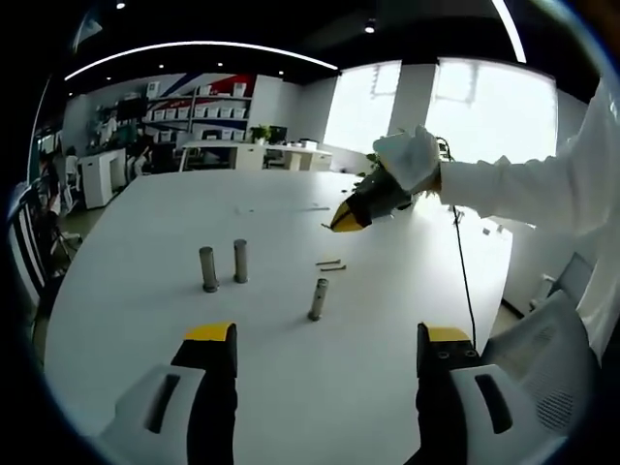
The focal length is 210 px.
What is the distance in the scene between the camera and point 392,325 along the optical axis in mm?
267

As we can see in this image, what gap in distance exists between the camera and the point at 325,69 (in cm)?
379.6

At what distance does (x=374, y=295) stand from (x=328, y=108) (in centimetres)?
475.3

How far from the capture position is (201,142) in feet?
8.973

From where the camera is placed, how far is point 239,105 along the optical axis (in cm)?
424.5

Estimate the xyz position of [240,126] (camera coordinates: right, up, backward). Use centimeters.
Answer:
(-218.3, 291.8, -452.1)

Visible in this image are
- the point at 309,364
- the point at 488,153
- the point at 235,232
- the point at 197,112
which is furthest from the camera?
the point at 197,112

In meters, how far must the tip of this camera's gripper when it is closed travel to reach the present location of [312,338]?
0.133

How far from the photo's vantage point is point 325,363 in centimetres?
19.9

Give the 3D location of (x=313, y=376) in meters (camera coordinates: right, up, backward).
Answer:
(-0.010, -0.151, -0.182)

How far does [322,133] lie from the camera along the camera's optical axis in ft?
14.156

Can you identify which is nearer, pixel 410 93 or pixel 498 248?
pixel 498 248

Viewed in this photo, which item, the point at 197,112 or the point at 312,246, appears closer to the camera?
the point at 312,246

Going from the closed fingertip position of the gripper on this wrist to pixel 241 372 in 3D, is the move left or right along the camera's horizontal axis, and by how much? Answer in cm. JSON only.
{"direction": "left", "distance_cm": 8.9}

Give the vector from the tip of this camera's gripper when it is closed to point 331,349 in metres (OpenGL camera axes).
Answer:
(0.007, -0.078, -0.103)

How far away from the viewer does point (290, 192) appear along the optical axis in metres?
0.762

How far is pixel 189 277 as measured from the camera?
0.264 m

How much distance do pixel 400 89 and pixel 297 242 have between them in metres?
3.199

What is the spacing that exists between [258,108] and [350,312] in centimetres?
586.9

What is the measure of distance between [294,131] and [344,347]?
6024 millimetres

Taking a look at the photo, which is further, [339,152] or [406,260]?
[339,152]

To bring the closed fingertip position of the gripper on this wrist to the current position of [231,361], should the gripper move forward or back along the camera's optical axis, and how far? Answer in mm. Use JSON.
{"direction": "back", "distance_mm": 39}

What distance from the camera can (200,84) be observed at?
3482 mm

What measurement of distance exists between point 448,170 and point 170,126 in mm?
5847

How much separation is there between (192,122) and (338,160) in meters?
3.866

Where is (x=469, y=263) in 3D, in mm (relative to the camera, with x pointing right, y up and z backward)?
(455, -83, -512)

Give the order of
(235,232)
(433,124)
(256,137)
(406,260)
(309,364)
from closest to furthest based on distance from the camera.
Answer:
(309,364)
(235,232)
(406,260)
(433,124)
(256,137)
